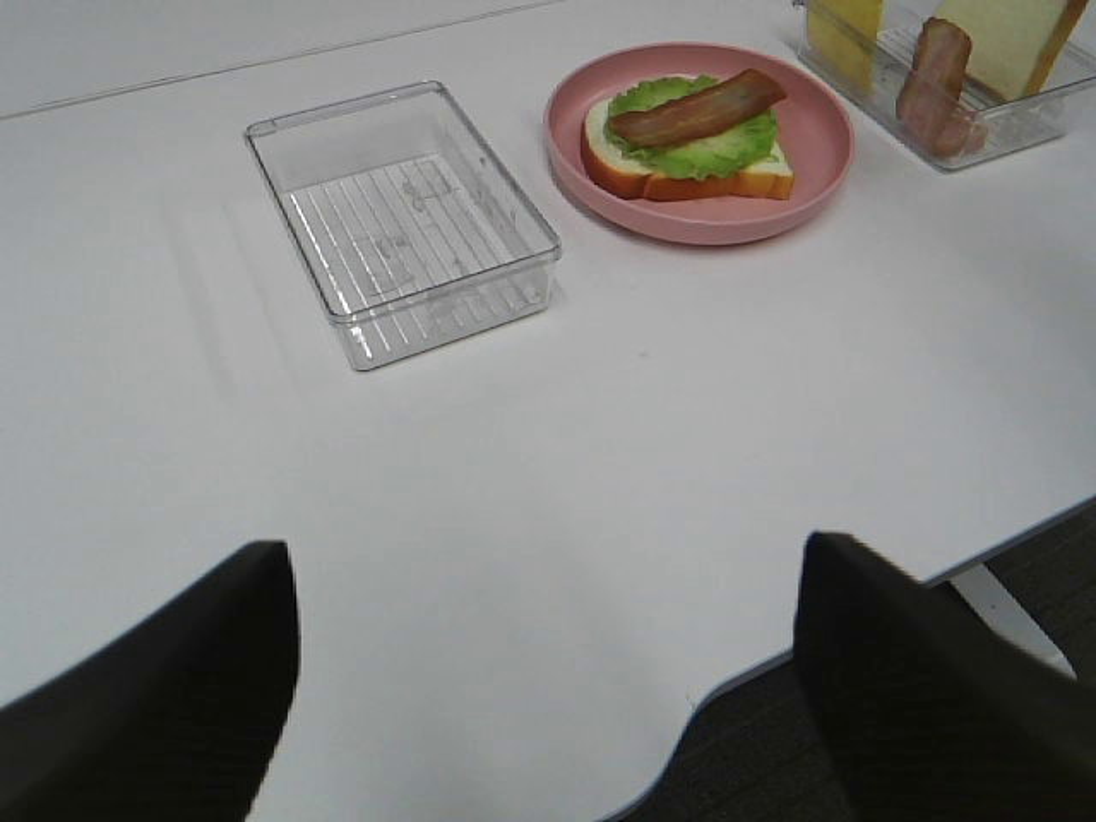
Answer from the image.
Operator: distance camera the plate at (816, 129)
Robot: Looks like 0.597 m.
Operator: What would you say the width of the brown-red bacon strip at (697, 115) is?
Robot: I'd say 0.031 m.
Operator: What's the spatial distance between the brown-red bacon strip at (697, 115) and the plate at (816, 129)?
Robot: 0.095 m or so.
